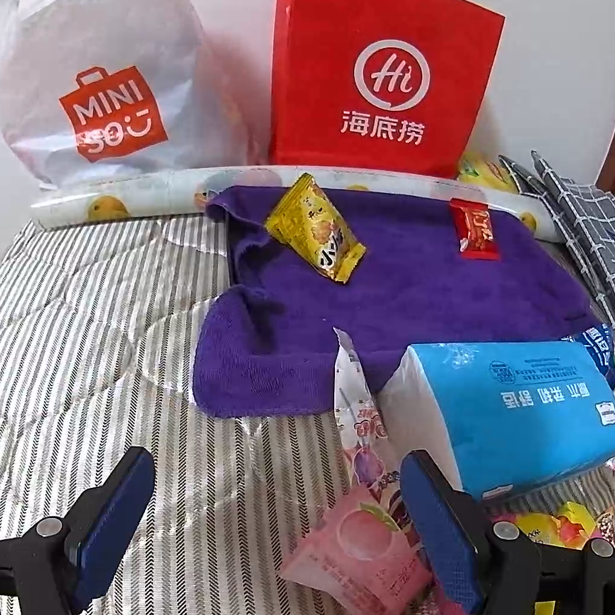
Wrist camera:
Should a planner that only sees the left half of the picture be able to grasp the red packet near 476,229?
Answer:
no
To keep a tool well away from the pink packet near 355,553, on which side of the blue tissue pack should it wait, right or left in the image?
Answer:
right
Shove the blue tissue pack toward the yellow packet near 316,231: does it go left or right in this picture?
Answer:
left
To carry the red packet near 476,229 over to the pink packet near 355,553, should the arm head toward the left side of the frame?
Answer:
yes
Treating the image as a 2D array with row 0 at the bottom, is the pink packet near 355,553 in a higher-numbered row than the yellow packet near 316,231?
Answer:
no
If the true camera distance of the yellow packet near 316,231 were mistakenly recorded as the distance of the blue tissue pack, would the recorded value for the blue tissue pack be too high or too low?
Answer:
too high
